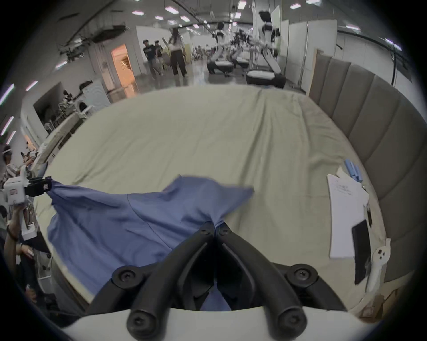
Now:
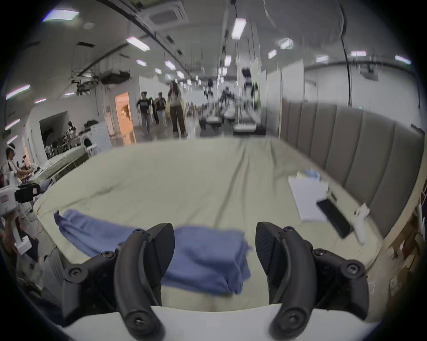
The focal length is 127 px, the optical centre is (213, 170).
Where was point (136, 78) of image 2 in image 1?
[133, 29]
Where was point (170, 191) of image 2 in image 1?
[143, 184]
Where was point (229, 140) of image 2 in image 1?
[244, 87]
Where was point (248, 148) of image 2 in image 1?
[270, 102]
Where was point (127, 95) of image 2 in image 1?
[124, 47]
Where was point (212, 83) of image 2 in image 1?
[223, 25]
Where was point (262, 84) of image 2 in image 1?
[283, 32]
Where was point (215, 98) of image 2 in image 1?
[225, 41]
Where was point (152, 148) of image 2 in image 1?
[140, 104]
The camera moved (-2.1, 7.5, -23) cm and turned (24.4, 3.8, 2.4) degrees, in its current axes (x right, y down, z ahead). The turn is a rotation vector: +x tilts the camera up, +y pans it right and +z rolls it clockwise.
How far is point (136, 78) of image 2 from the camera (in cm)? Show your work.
Same point in image 1: (133, 29)
Lens distortion: too large to triangulate
Depth ≈ 506.1 cm
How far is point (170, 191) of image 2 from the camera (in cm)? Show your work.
Same point in image 1: (143, 184)
Lens distortion: too large to triangulate
Depth ≈ 45.9 cm
